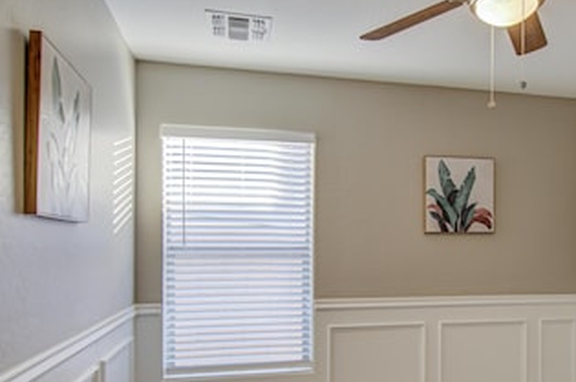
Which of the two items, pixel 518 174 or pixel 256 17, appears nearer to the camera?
pixel 256 17

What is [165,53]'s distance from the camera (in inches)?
131

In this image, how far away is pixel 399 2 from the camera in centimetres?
245

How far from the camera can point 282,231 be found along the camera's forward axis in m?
3.40

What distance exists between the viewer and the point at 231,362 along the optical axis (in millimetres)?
3254

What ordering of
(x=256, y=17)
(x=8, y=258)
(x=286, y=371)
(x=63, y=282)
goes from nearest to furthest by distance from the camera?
(x=8, y=258) < (x=63, y=282) < (x=256, y=17) < (x=286, y=371)

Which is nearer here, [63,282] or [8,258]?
[8,258]

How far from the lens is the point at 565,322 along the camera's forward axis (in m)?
3.45

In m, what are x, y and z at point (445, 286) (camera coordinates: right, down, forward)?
(1.11, 0.67, 3.44)

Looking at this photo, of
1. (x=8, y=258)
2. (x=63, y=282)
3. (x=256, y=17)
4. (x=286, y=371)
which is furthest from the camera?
(x=286, y=371)

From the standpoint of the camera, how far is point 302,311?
337cm

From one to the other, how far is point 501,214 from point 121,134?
98.7 inches

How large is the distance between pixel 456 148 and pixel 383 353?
1.53 meters

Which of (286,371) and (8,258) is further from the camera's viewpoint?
(286,371)

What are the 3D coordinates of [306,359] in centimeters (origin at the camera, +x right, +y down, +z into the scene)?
(13, 111, 330)

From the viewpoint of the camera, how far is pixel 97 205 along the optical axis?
249cm

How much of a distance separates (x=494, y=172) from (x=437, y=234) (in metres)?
0.63

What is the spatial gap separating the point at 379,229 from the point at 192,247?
47.6 inches

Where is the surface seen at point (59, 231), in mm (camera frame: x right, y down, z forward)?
(-761, 155, 1934)

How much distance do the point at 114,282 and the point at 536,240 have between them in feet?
9.22

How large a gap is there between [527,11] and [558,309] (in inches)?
99.8

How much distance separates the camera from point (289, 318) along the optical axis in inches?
132

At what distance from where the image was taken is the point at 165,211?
3357 mm
